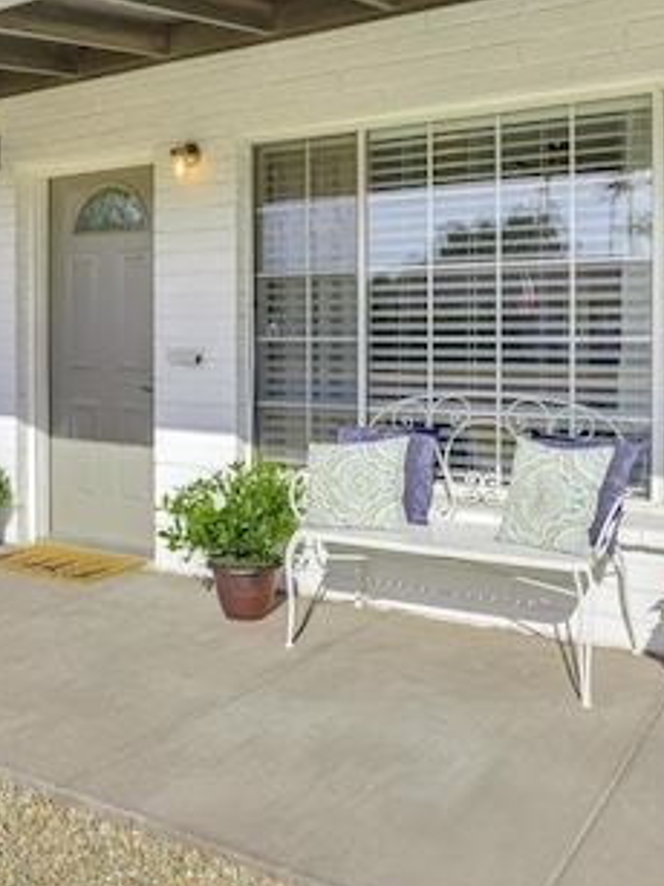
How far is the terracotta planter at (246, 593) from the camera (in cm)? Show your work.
Edge pixels: (213, 587), (279, 587)
Physical span ≈ 28.1 cm
Span in the image = 279 − 213 = 66 px
Focal length ≈ 950 px
Distance from the camera = focal length × physical span / span in the image = 950 × 28.1 / 66 = 404.5 cm
